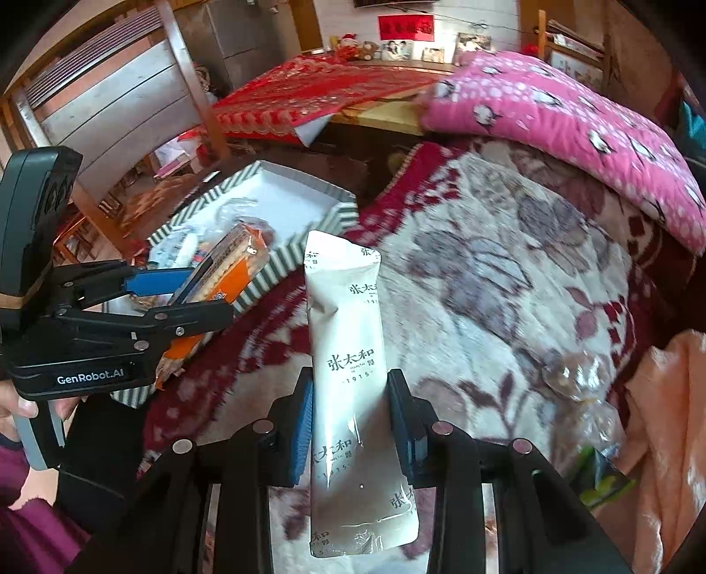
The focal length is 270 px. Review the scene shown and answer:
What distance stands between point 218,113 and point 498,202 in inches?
48.66

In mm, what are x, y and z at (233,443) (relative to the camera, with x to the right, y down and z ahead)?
(-34, 41, 66)

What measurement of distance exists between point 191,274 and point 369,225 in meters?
0.215

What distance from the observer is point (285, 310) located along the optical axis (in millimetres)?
269

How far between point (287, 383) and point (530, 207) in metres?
0.362

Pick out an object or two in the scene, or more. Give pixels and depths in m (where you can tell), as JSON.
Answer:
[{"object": "green wrapper", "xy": [605, 477]}, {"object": "clear wrapped snack", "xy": [574, 375]}, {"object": "box", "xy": [265, 270]}, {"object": "floral blanket", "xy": [486, 265], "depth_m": 0.253}, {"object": "long white sachet", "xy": [344, 318], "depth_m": 0.120}]

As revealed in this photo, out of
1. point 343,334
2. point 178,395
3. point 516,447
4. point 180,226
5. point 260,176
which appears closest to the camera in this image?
point 516,447

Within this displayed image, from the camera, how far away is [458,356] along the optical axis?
207 millimetres

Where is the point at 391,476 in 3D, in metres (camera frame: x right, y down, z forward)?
(0.016, 0.064, 0.085)

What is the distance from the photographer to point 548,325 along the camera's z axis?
0.211m

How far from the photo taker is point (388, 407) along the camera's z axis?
0.336 feet

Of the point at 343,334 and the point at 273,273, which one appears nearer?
the point at 343,334

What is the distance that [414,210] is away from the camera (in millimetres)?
316

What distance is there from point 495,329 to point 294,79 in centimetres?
153.2

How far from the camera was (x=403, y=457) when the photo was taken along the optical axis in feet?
0.244

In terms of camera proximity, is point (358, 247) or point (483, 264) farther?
point (483, 264)

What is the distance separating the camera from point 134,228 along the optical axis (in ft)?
1.450

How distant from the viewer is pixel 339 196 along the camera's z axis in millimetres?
286
